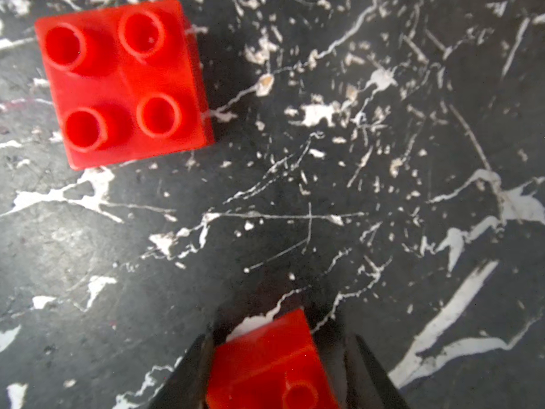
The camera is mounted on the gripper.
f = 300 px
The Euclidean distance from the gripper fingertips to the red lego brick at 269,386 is 0.6 in.
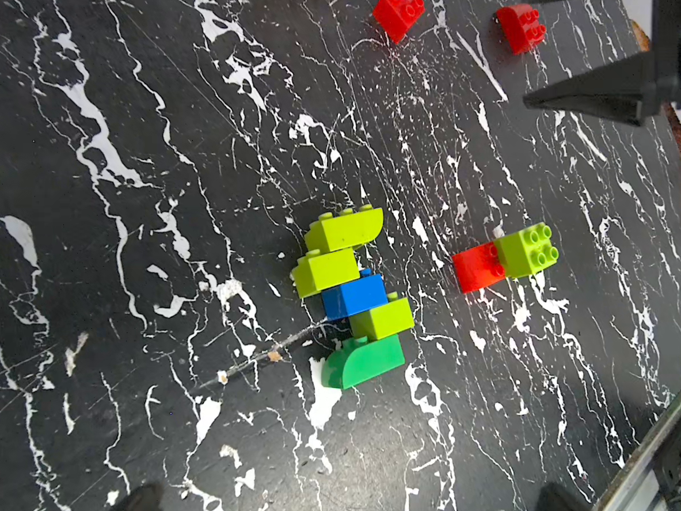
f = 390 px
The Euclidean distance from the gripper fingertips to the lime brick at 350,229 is 6.8 in.
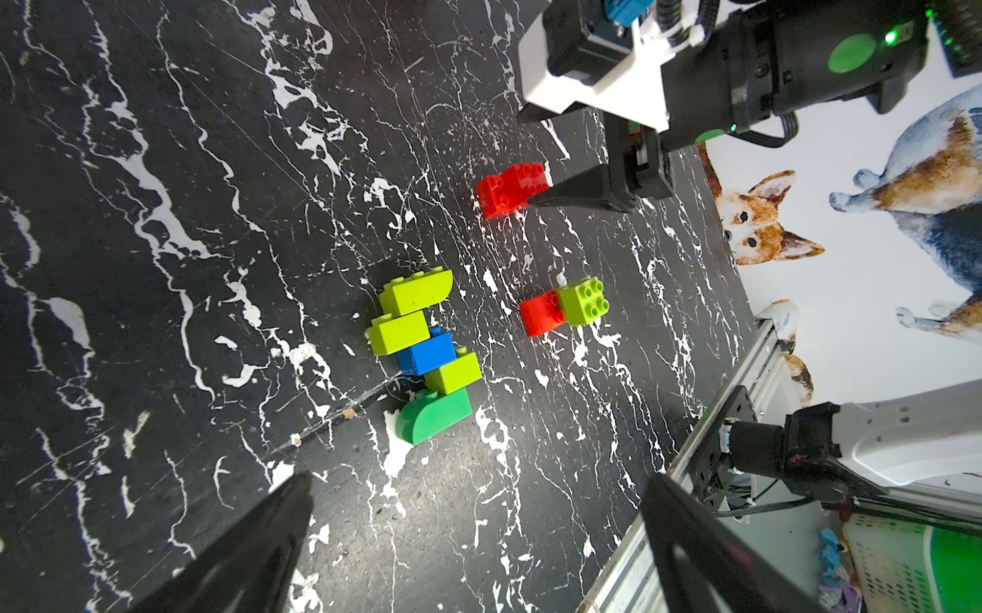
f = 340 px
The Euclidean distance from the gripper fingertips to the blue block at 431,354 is 5.5 in.
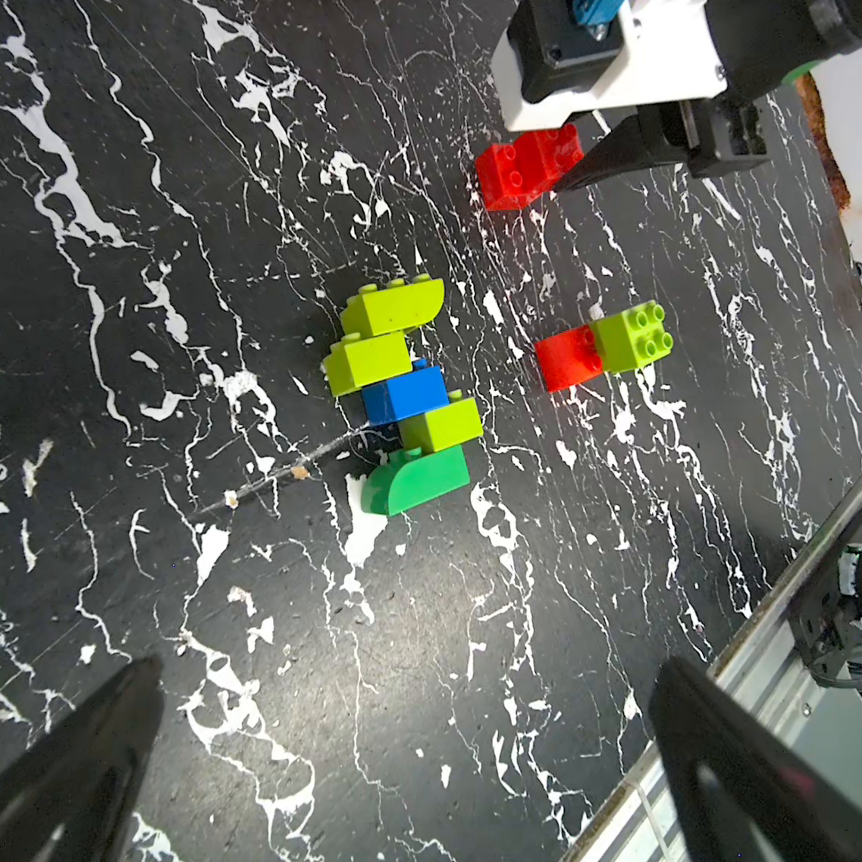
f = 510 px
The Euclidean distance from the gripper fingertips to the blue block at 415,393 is 6.1 in.
